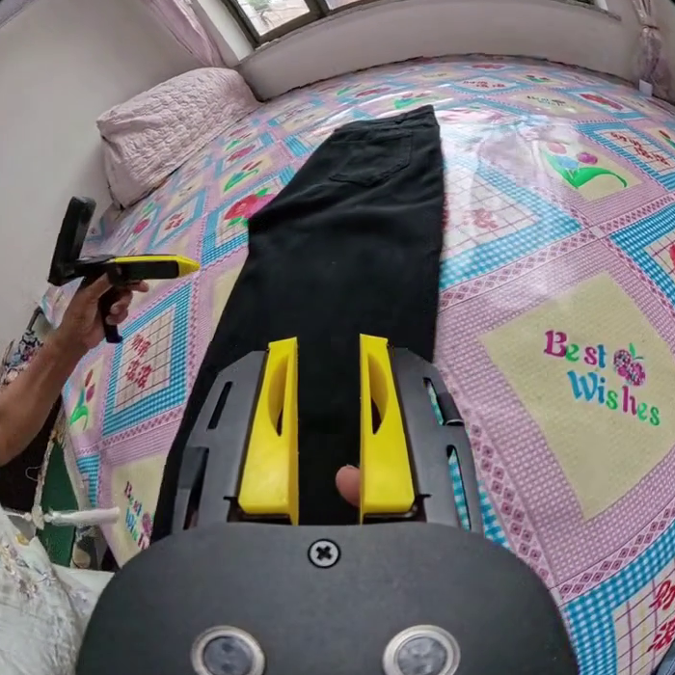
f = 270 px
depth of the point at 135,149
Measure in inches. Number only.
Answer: 41.9
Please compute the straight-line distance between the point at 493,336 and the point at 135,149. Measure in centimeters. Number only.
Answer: 186.0
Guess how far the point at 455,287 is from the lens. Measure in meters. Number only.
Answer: 0.279
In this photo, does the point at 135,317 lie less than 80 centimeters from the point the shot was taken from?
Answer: yes
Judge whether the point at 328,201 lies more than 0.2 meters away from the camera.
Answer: yes
